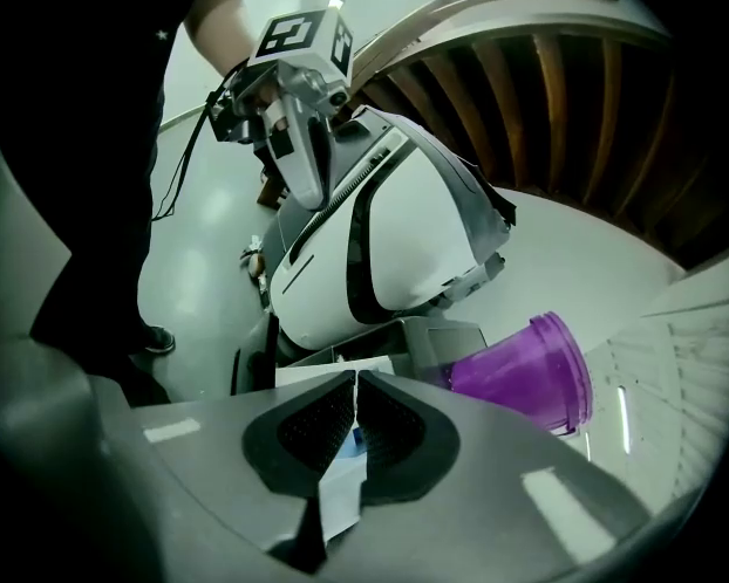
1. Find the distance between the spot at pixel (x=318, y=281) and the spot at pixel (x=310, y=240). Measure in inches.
5.4 inches
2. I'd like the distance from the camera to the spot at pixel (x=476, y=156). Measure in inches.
40.8 inches
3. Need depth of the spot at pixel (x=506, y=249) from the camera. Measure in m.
1.136 meters
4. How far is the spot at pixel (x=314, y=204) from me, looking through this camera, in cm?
14.9 centimeters
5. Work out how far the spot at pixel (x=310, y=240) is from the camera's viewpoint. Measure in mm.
545 millimeters
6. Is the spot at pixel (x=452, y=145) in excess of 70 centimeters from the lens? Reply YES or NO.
YES
